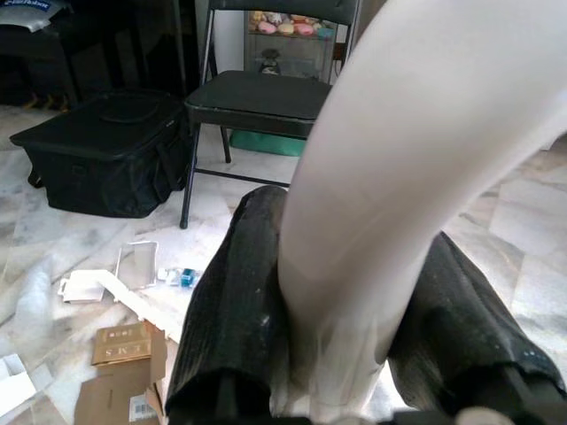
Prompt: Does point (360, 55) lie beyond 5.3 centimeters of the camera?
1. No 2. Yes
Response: 2

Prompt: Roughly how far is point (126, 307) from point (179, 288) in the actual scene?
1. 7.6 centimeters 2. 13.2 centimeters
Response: 2

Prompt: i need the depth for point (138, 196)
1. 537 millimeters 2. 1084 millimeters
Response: 2

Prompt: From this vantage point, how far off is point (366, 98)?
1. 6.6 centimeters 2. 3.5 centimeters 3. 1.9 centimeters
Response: 1

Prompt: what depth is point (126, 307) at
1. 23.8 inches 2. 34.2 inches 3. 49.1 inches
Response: 2

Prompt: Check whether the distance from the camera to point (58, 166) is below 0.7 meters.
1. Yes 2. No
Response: 2

